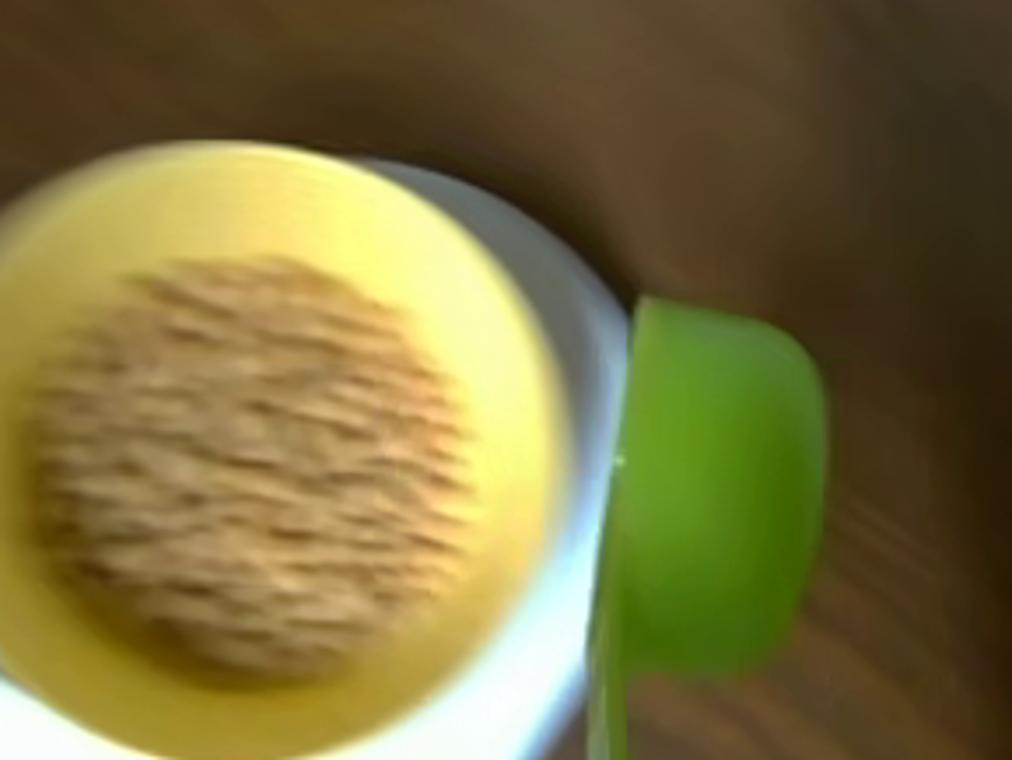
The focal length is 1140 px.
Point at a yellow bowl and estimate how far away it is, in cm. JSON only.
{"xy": [166, 201], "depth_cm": 22.1}
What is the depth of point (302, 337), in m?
0.25
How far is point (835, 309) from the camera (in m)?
0.33
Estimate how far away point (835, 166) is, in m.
0.33
